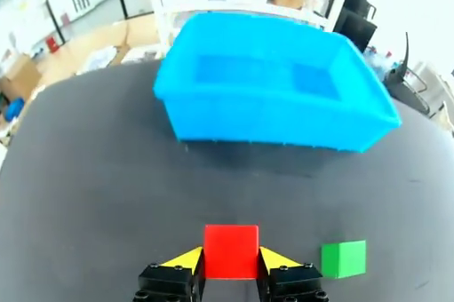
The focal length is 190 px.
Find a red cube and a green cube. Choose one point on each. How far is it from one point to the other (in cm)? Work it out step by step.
Red cube: at (231, 250), depth ~ 11.0 cm
Green cube: at (345, 259), depth ~ 11.9 cm
Offset across the image ~ 9.3 cm
Depth offset = 11.9 - 11.0 = 0.9 cm
Straight-line distance = sqrt(offset across the image**2 + depth offset**2) = sqrt(9.3**2 + 0.9**2) = 9.3 cm
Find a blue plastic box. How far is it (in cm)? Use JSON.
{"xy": [267, 125], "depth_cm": 15.8}
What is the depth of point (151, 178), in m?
0.167
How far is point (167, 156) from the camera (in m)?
0.176
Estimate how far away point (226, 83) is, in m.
0.212
